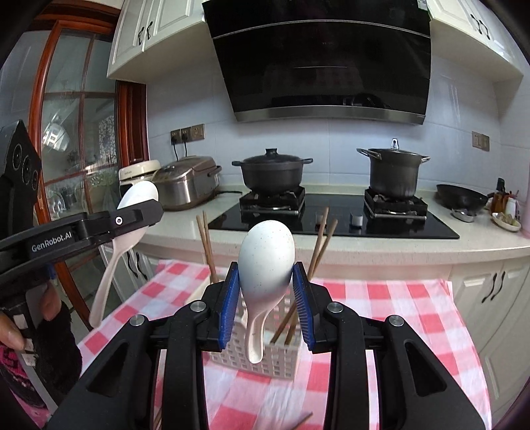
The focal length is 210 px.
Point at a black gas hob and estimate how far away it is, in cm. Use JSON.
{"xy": [343, 205], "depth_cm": 74.7}
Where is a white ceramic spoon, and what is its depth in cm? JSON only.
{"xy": [144, 190], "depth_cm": 14.5}
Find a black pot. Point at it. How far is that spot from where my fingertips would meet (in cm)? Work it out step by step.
Where the fingertips would meet: pixel (268, 275), depth ~ 12.9 cm
Black pot: pixel (271, 173), depth ~ 66.7 cm
Ahead = object depth - fingertip depth = 66.7 - 12.9 = 53.8 cm
Right of the fingertips ~ 1.6 cm
Down from the fingertips ~ -18.5 cm
Straight-line distance = sqrt(ahead**2 + right**2 + down**2) = sqrt(53.8**2 + 1.6**2 + (-18.5)**2) = 56.9 cm
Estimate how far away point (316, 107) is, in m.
0.778
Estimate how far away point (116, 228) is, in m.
0.112
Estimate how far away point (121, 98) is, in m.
0.965
